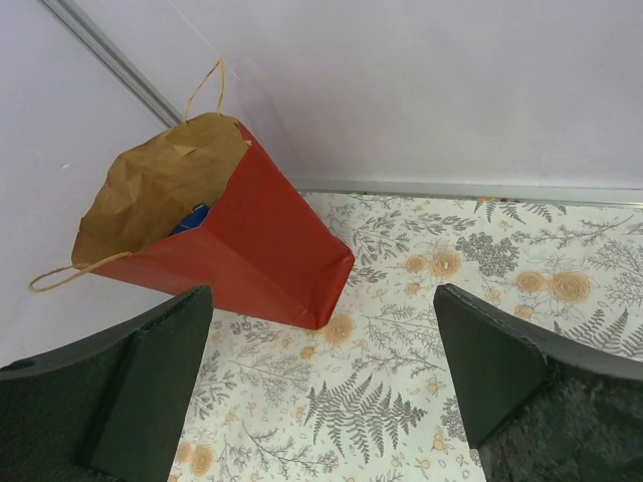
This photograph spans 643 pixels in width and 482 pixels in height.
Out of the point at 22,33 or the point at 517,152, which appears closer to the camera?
the point at 517,152

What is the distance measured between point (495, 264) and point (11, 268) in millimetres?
705

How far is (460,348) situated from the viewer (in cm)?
12.4

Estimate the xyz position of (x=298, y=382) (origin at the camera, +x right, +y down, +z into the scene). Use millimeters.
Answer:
(-36, 187, 538)

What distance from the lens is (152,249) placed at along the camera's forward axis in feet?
1.386

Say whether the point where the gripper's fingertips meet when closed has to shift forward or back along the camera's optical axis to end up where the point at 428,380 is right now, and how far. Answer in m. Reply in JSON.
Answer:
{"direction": "forward", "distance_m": 0.309}

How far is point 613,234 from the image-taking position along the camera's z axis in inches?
17.61

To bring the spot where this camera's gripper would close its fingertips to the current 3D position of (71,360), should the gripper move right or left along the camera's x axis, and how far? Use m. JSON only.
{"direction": "left", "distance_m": 0.049}

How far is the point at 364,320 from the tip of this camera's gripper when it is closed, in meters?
0.405

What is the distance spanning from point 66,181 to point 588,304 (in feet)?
2.501

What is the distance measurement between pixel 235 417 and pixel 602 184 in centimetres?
57.9

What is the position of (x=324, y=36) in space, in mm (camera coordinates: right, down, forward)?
(-1, -248, 463)

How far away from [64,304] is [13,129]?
0.287 meters

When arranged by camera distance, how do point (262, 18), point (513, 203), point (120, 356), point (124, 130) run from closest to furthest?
1. point (120, 356)
2. point (262, 18)
3. point (513, 203)
4. point (124, 130)

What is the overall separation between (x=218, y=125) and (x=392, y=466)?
472 mm

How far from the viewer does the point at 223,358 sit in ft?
2.046

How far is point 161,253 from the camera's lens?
0.428 m

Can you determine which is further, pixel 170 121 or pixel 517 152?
pixel 170 121

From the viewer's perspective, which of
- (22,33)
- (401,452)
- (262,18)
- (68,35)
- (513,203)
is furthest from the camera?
(68,35)

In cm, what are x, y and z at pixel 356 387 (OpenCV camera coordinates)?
(3.9, 17.9, 49.6)

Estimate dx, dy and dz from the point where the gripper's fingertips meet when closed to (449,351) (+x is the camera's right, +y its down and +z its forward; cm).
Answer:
(4.3, 1.8, -1.5)

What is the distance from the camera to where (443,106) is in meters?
0.486

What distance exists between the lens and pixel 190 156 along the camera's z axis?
1.951 ft

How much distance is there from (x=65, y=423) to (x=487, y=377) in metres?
0.095

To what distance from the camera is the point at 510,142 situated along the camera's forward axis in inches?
19.43

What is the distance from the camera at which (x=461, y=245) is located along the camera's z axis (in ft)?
1.748

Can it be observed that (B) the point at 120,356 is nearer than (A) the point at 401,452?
Yes
